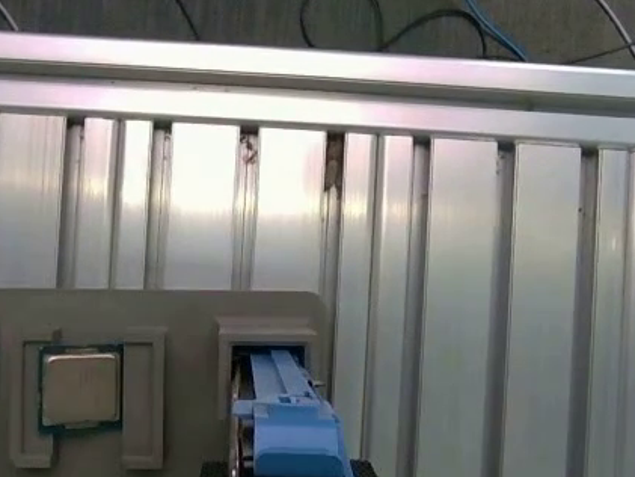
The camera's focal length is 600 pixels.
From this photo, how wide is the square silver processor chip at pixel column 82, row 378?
3.2 centimeters
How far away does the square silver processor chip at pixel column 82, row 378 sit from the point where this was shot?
25.3 centimeters
